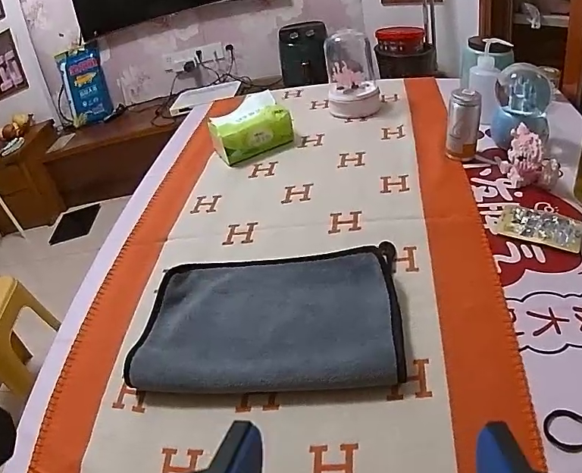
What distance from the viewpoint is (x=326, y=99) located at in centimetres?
99.5

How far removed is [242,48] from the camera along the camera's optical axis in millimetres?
2250

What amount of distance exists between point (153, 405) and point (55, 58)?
8.214 feet

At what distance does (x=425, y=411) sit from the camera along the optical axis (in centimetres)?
39.1

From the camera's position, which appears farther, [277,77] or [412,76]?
[277,77]

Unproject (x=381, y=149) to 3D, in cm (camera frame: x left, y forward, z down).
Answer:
(-15.1, 77.9, -15.1)

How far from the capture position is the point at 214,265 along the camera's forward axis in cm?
59.5

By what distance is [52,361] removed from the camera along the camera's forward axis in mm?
539

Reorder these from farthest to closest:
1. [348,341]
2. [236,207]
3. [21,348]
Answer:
[21,348] → [236,207] → [348,341]

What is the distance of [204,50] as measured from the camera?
226.4 centimetres

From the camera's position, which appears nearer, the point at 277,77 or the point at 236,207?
the point at 236,207

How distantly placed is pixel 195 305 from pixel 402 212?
0.305m

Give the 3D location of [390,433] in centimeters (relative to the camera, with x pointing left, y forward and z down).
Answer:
(-8.6, 38.0, 17.6)

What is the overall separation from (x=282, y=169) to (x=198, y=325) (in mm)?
353

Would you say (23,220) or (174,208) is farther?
(23,220)

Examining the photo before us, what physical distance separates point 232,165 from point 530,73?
1.741ft

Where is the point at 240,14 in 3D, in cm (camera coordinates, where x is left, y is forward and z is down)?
(28.6, 213.9, -111.4)

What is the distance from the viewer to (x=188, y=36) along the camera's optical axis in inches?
87.57

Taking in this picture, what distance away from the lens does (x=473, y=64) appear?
808 millimetres

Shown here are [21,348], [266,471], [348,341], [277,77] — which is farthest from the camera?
[277,77]

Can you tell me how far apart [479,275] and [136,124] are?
6.817ft

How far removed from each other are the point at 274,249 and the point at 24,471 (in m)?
0.424

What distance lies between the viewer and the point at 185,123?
1053mm
